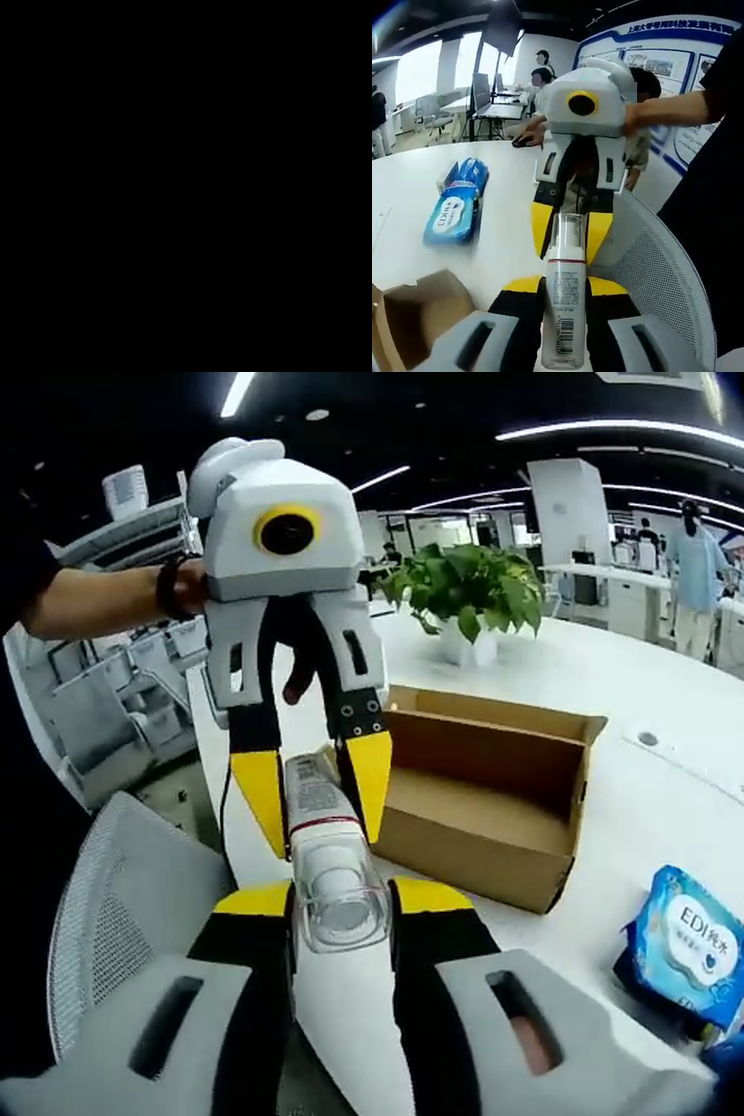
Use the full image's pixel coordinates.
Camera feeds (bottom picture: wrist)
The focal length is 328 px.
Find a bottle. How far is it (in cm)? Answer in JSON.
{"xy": [338, 907], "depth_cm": 8.2}
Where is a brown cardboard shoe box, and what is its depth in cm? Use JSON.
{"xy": [481, 791], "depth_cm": 38.1}
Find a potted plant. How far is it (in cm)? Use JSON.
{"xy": [473, 589], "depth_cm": 57.9}
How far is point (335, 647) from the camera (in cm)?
15.0
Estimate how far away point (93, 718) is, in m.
1.53
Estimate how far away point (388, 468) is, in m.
3.93
